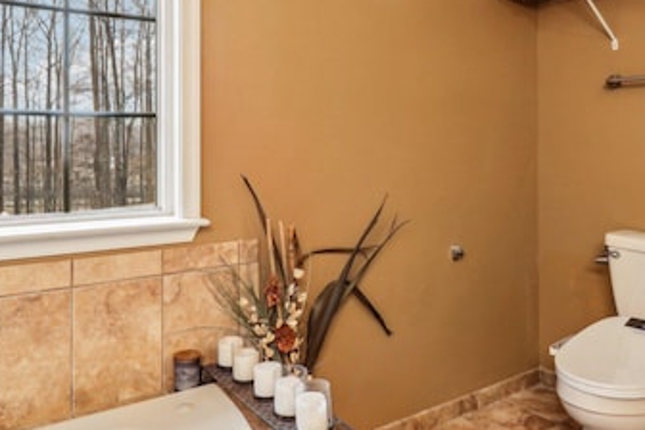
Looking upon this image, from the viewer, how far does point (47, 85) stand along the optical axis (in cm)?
168

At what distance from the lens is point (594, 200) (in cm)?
256

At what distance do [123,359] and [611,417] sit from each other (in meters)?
1.47

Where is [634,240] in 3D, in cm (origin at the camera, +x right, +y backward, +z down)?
(119, -221, 10)

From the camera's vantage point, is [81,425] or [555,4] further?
[555,4]

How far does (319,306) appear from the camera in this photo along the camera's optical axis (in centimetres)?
207

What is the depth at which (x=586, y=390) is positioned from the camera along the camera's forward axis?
187 cm

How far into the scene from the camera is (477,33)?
2469mm

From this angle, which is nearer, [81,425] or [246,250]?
[81,425]

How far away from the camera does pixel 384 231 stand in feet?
7.48

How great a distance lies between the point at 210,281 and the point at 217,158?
0.38m

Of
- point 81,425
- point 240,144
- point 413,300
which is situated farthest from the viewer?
point 413,300

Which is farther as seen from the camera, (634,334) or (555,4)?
(555,4)

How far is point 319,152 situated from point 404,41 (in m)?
0.59

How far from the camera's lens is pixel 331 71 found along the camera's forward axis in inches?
81.5

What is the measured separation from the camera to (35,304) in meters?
1.61

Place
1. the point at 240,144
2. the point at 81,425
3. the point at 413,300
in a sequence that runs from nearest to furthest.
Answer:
the point at 81,425 < the point at 240,144 < the point at 413,300

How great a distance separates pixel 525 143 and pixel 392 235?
90 centimetres

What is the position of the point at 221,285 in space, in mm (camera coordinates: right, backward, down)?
(-308, -1898, 211)

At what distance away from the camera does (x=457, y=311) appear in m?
2.55

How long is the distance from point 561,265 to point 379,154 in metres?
1.12

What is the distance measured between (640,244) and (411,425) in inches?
44.5

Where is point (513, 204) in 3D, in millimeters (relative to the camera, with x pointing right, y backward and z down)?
(889, -2702, -54)
